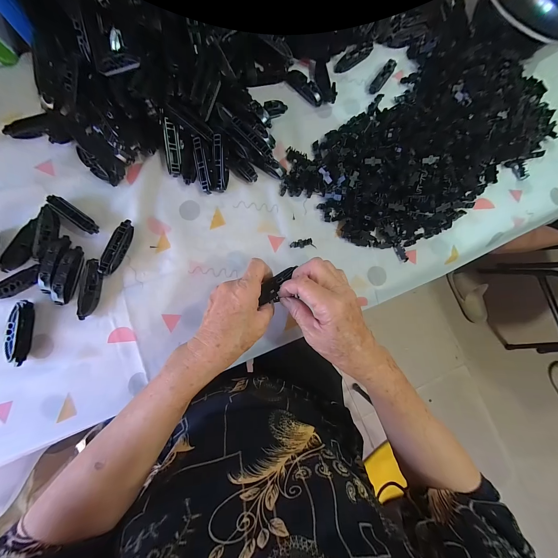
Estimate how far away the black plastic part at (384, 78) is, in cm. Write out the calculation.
Endpoints: (394, 60), (369, 94)
Real span ≈ 7.6 cm
Apparent span = √((394 - 369)² + (94 - 60)²) = 42 px
Focal length ≈ 240 px
Depth = focal length × real span / apparent span = 240 × 7.6 / 42 = 43.4 cm
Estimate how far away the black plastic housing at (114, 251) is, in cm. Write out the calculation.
Endpoints: (130, 220), (103, 275)
Real span ≈ 8.8 cm
Apparent span = √((130 - 103)² + (275 - 220)²) = 61 px
Depth = focal length × real span / apparent span = 240 × 8.8 / 61 = 34.6 cm
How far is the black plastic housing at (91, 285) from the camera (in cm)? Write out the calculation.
Endpoints: (94, 258), (84, 319)
Real span ≈ 8.5 cm
Apparent span = √((94 - 84)² + (319 - 258)²) = 62 px
Depth = focal length × real span / apparent span = 240 × 8.5 / 62 = 32.9 cm
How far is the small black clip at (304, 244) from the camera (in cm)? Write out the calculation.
Endpoints: (289, 245), (313, 243)
Real span ≈ 3.8 cm
Apparent span = √((313 - 289)² + (245 - 243)²) = 24 px
Depth = focal length × real span / apparent span = 240 × 3.8 / 24 = 38.0 cm
